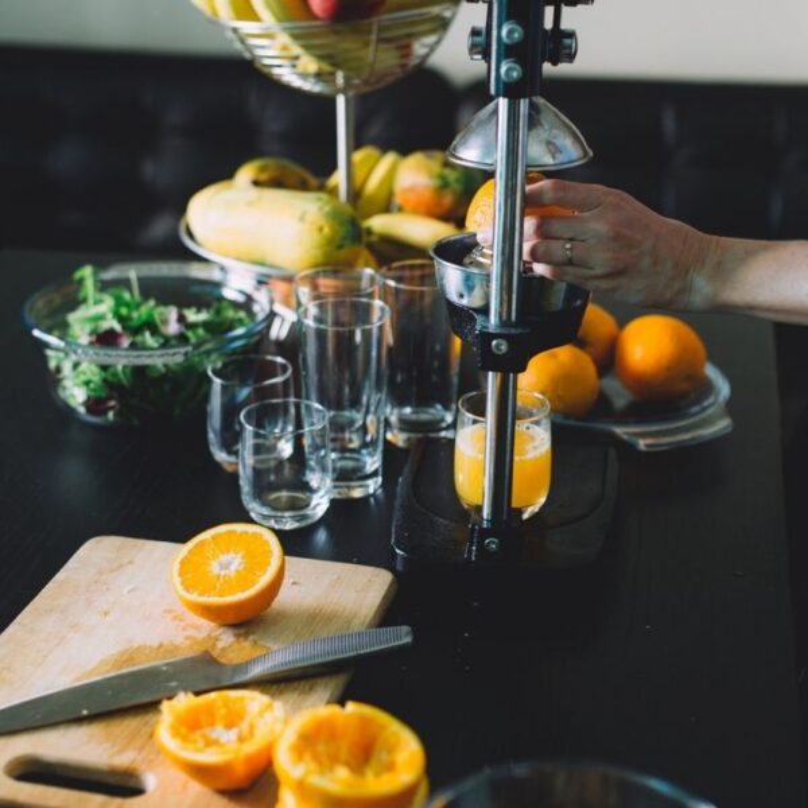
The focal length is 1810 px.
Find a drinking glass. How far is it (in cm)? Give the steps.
Position in the image: (348, 384)
Edge pixels: (338, 298), (360, 496)
Span in pixels = √((360 - 338)² + (496 - 298)²) = 199 px
Actual span ≈ 15.8 cm
Depth = focal length · actual span / span in pixels = 1810 · 15.8 / 199 = 143.7 cm
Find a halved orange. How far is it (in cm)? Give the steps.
Position in the image: (349, 760)
Edge pixels: (275, 754), (424, 765)
Span in pixels = √((424 - 275)² + (765 - 754)²) = 149 px
Actual span ≈ 8.6 cm
Depth = focal length · actual span / span in pixels = 1810 · 8.6 / 149 = 104.5 cm
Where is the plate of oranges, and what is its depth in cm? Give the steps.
Position in the image: (634, 380)
Edge pixels: (532, 361), (726, 399)
Span in pixels = √((726 - 532)² + (399 - 361)²) = 198 px
Actual span ≈ 16.4 cm
Depth = focal length · actual span / span in pixels = 1810 · 16.4 / 198 = 149.9 cm
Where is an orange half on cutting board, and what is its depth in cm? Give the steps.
Position in the image: (220, 735)
Edge pixels: (154, 735), (276, 735)
Span in pixels = 276 - 154 = 122 px
Actual span ≈ 7.4 cm
Depth = focal length · actual span / span in pixels = 1810 · 7.4 / 122 = 109.8 cm
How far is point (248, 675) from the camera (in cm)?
115.9
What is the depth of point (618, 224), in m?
1.321
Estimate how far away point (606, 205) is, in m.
1.317
